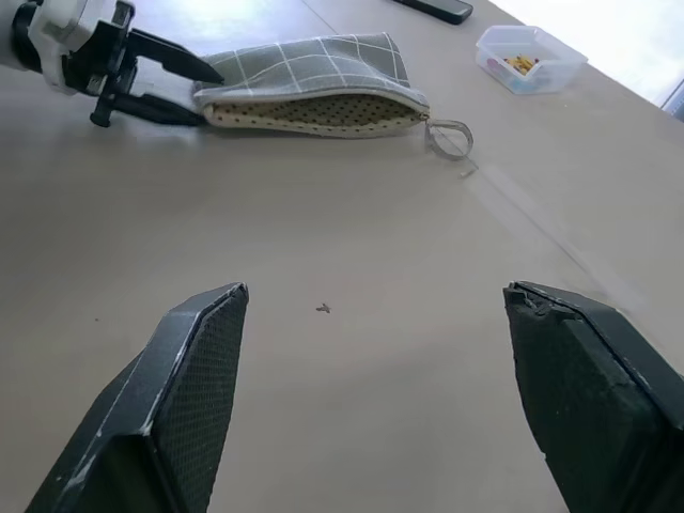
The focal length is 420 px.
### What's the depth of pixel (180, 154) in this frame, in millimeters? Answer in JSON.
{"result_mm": 337}

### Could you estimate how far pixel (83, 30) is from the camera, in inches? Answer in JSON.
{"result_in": 10.9}

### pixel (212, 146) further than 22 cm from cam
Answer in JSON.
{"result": true}

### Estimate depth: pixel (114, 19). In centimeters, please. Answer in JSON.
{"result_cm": 29.4}

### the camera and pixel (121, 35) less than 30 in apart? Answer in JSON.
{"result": true}

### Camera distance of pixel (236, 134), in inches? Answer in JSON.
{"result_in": 14.6}

